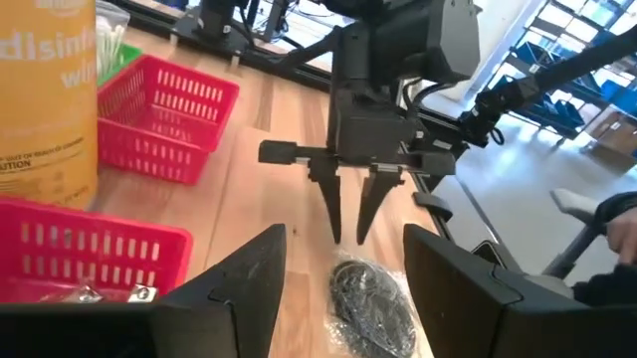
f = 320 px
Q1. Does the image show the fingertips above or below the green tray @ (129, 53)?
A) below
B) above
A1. A

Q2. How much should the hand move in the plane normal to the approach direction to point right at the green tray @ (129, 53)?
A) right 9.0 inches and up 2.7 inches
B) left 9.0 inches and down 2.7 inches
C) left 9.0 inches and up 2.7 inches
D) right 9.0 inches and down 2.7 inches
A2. C

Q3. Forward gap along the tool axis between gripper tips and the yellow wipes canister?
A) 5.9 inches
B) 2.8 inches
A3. B

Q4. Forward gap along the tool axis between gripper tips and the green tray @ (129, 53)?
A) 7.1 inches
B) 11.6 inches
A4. B

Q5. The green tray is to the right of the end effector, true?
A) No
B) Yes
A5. A

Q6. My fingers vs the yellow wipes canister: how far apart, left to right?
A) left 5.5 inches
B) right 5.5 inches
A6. A

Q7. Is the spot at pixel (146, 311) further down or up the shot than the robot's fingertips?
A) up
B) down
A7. B

